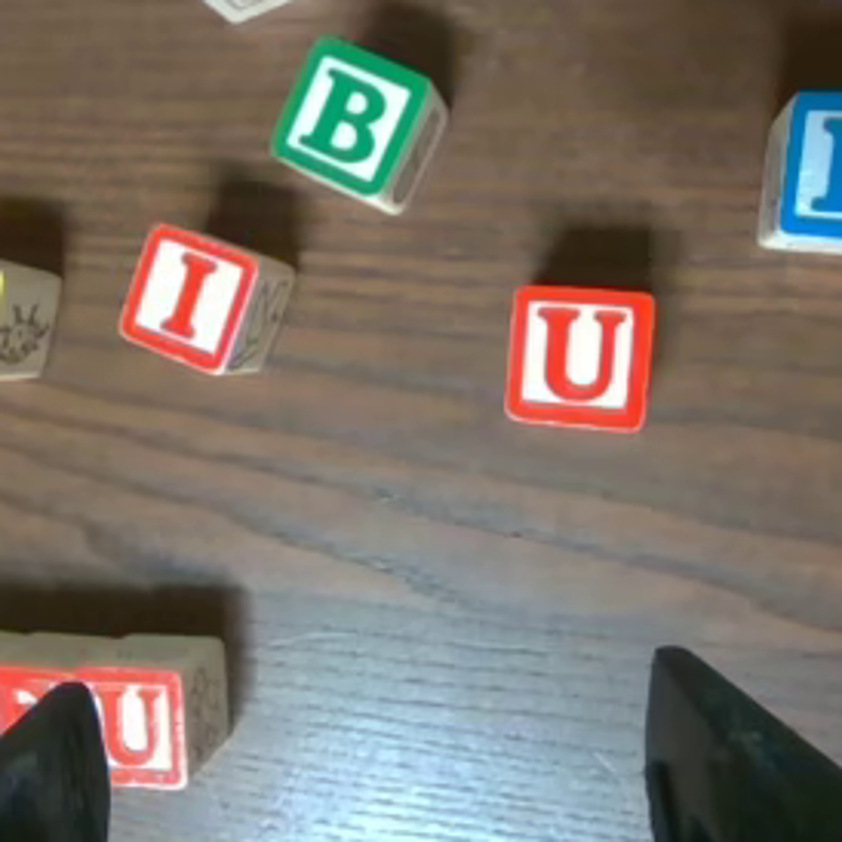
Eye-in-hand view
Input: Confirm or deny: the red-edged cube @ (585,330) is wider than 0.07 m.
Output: Nope
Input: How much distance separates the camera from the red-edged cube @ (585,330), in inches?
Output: 8.6
